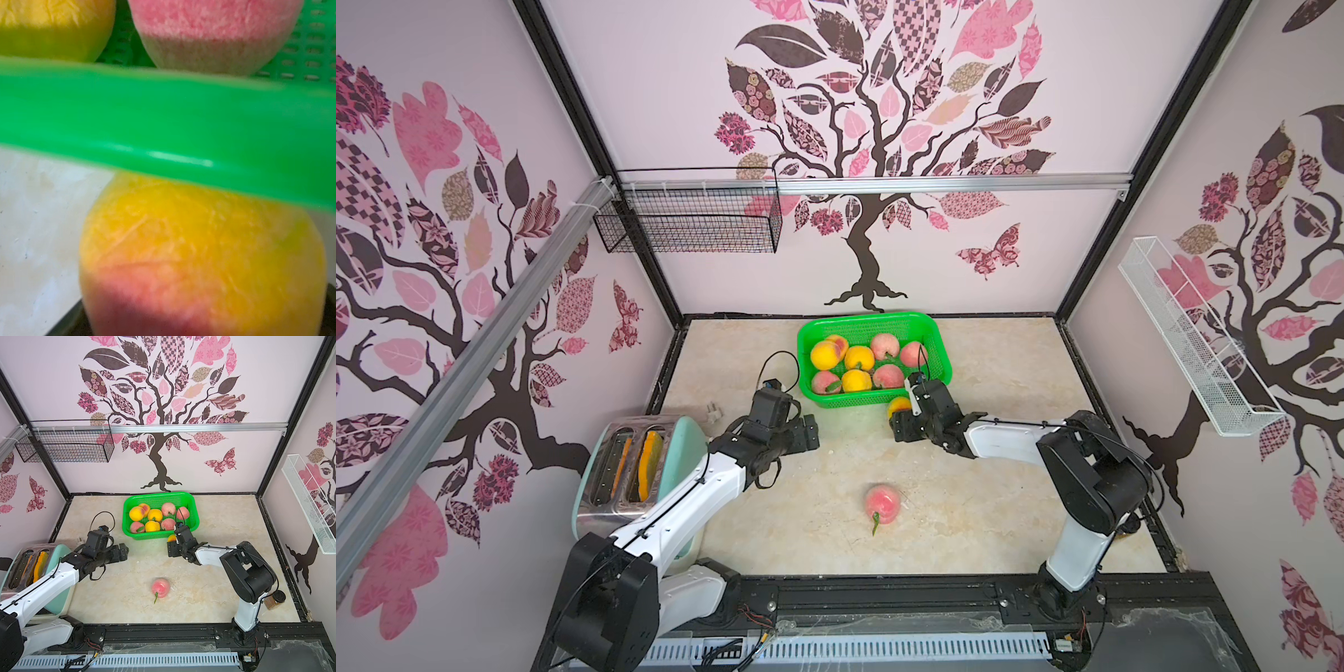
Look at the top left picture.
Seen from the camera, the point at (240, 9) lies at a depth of 8.1 centimetres.
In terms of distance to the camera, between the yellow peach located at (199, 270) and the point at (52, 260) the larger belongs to the point at (52, 260).
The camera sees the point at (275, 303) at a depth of 6.2 centimetres.
